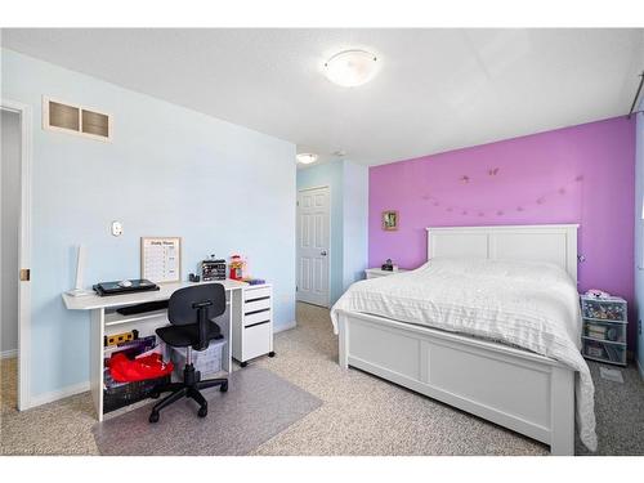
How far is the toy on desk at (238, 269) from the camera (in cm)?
295.2
